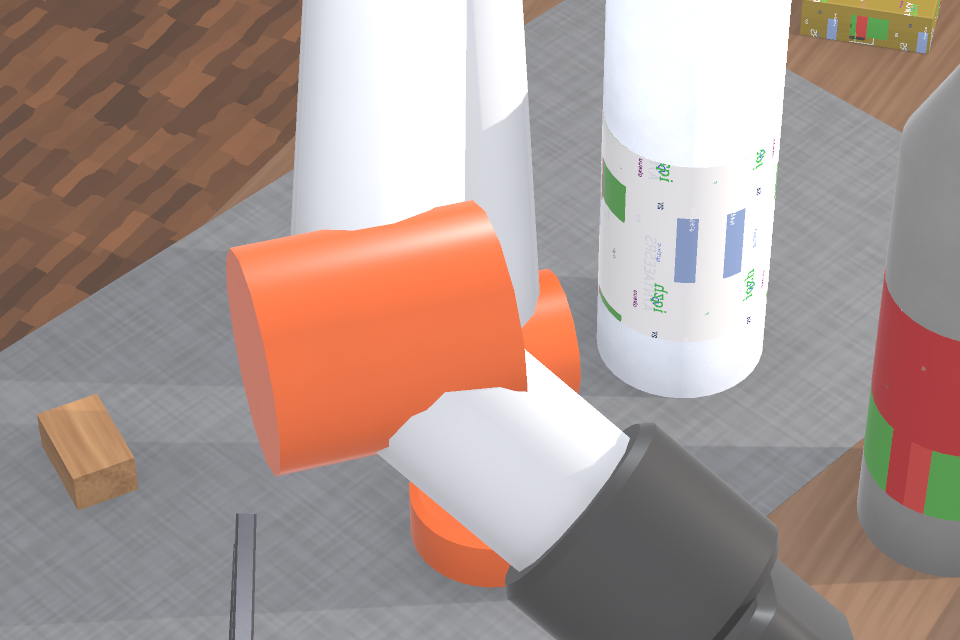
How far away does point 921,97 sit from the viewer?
1628mm

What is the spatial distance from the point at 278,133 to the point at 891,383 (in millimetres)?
1493

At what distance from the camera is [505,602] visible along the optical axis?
1343 mm

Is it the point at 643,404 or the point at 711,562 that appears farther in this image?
the point at 643,404

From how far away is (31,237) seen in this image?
2613 mm

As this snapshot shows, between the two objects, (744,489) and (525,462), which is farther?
(744,489)

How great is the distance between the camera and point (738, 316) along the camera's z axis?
141.7 centimetres

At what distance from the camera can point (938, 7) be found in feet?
5.50

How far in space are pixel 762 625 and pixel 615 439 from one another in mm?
64

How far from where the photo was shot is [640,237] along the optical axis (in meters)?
1.38

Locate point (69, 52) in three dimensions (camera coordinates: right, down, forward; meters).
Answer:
(-0.415, -0.271, 2.822)

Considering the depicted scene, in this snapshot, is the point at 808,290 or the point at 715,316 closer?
the point at 715,316

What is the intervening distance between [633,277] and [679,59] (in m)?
0.14

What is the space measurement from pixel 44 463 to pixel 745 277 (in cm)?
36.7

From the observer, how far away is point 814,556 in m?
1.36

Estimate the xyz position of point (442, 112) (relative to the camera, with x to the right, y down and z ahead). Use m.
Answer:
(-0.010, -0.057, 0.772)

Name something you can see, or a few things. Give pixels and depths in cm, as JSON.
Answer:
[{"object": "block", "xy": [87, 451], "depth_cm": 138.9}]

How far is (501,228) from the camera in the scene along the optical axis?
1.23 meters
